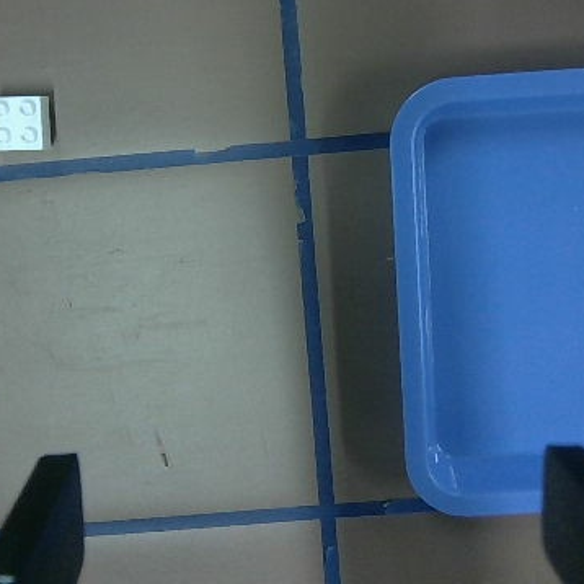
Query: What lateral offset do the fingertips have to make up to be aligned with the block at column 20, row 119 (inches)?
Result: left 5.9
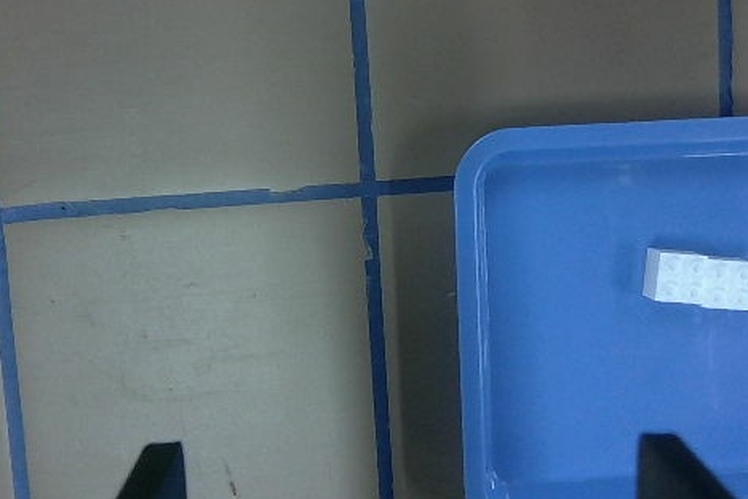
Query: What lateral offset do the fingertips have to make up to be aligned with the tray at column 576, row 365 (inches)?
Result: right 5.4
